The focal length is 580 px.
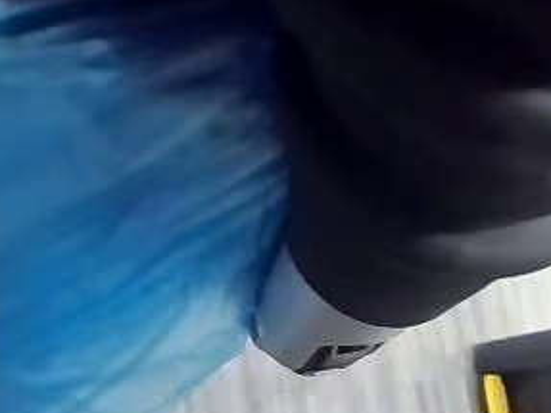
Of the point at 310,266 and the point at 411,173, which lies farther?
the point at 310,266

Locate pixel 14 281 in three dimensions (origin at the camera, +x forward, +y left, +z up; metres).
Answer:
(0.095, 0.042, -0.012)

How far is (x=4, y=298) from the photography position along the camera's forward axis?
0.315 feet

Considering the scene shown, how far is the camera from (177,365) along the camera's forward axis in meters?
0.112

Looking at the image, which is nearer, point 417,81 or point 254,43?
point 417,81

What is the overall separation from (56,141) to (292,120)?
0.038 meters

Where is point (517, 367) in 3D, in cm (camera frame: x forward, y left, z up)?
(137.5, -59.9, -40.2)

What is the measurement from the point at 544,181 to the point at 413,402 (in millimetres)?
1172

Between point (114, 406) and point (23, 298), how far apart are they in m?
0.029

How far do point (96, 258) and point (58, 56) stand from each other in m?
0.031

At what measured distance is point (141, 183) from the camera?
0.302 ft

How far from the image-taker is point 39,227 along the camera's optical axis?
3.68 inches

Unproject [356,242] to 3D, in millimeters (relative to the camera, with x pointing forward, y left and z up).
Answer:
(80, -11, -5)

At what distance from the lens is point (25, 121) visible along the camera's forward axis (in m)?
0.090

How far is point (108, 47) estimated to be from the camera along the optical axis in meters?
0.086

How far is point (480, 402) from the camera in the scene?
4.439 feet

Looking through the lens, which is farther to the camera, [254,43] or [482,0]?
[254,43]

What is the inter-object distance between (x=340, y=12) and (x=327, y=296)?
5.3 cm

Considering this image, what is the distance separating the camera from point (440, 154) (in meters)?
0.060

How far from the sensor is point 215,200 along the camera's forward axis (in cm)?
9.4
